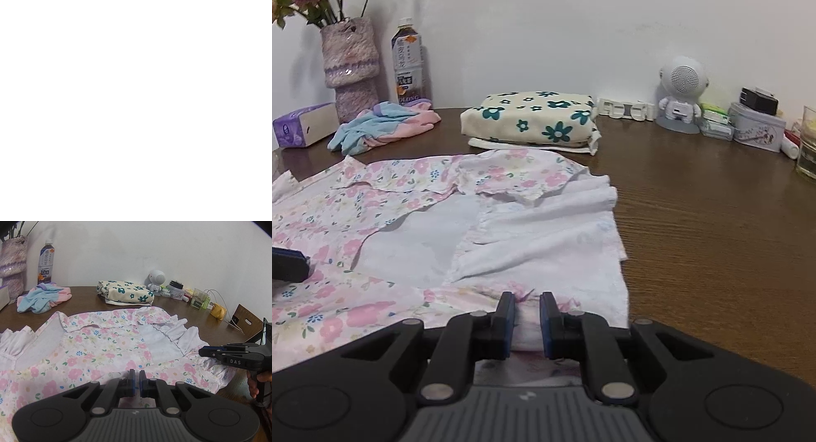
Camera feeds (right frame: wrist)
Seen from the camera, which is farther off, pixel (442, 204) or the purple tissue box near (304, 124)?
The purple tissue box near (304, 124)
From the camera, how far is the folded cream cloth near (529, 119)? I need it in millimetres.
357 mm
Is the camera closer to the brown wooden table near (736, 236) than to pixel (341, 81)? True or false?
True
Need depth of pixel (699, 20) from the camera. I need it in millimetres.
427 mm
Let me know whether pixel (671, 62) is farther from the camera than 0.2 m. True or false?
True
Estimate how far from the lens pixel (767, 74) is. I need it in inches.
17.2 in
